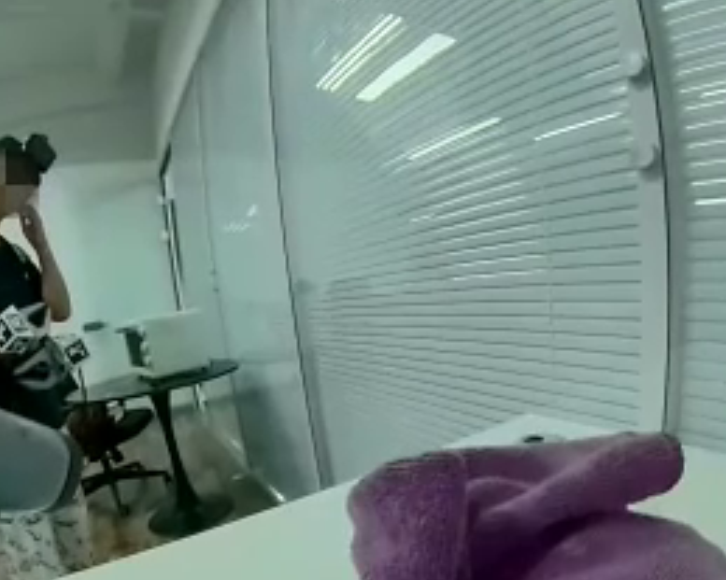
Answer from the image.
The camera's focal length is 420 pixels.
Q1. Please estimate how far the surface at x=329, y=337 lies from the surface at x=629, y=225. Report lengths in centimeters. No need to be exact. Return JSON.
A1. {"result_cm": 86}

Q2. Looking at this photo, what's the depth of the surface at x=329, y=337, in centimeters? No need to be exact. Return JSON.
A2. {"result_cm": 118}

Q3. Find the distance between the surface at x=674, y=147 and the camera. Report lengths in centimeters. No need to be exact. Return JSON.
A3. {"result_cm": 41}

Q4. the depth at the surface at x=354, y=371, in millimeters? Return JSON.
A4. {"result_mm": 1067}

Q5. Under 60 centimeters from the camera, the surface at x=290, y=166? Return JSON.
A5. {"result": false}

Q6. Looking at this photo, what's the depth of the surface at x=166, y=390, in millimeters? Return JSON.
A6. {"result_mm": 1611}

